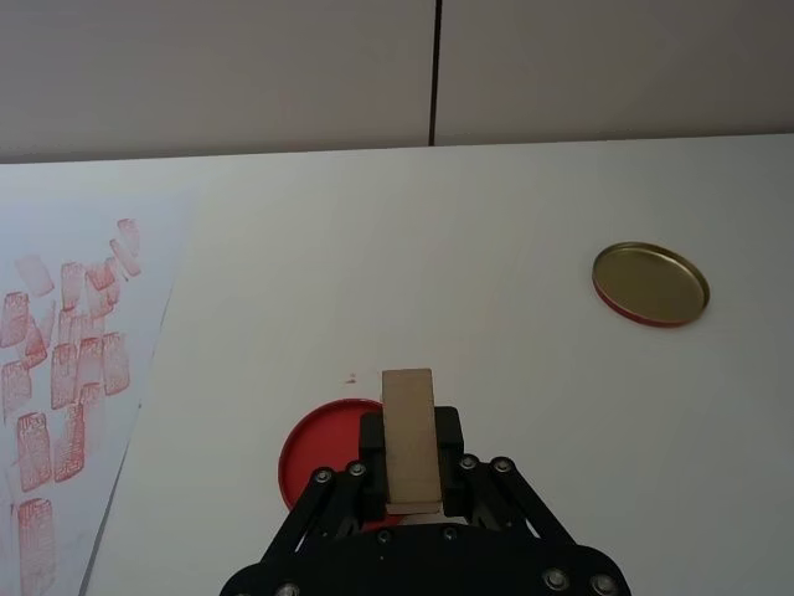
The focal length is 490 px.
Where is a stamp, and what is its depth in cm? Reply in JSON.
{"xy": [410, 437], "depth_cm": 16.2}
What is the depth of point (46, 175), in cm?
35.0
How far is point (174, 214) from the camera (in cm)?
32.2
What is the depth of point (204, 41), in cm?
31.4
